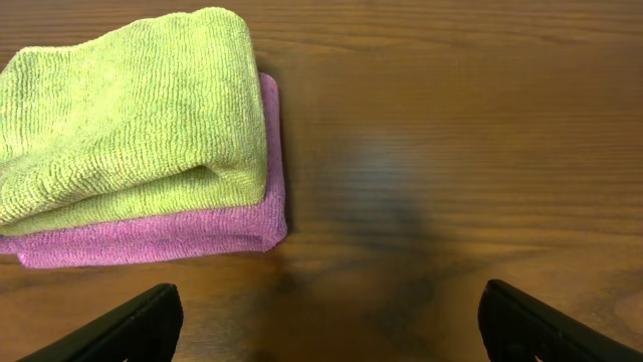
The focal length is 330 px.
up or down, end-effector frame, gripper line to the lime-green cloth located at (133,125), how far
1) down by 3 cm
2) up by 3 cm
=> 2
Sighting down the gripper, is the purple cloth located at (197,232) within 3 cm of that line?
1) Yes
2) No
=> 2
The lime-green cloth located at (133,125) is to the right of the end effector, true?
1) Yes
2) No
=> 2
Tool tip moves 4 cm along its heading. Still short of the lime-green cloth located at (133,125) afterwards?
1) No
2) Yes
=> 2
How far is the purple cloth located at (197,232) from me, looking through this camera?
1) 43 cm
2) 27 cm
3) 17 cm
4) 11 cm
=> 3
